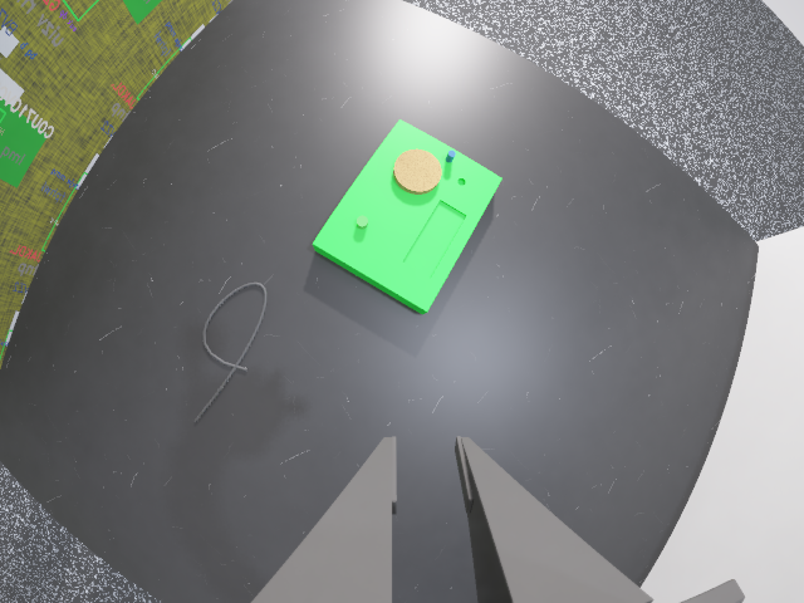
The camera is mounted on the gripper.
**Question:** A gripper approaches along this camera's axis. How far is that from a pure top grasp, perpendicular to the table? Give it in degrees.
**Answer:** 9

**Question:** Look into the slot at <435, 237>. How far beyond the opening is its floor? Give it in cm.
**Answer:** 0.3

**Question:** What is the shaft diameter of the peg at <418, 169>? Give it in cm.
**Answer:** 5.0

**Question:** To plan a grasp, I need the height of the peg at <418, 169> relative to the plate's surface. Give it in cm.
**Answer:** 0.9

